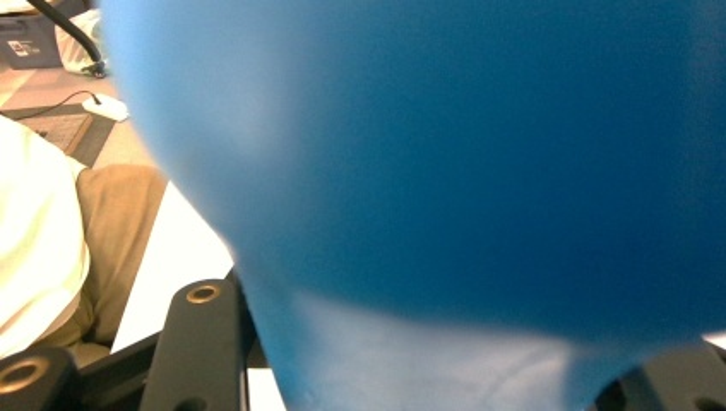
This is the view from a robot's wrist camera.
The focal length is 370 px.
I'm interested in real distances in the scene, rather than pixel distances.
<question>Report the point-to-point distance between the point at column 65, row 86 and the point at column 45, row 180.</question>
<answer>166 centimetres</answer>
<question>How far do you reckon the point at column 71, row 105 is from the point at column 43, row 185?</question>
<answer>149 centimetres</answer>
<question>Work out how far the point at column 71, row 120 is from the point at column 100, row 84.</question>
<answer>26 centimetres</answer>
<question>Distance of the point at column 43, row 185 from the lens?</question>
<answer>34 centimetres</answer>
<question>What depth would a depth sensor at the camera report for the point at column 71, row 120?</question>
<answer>141 centimetres</answer>
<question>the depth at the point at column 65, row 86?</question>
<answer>159 centimetres</answer>
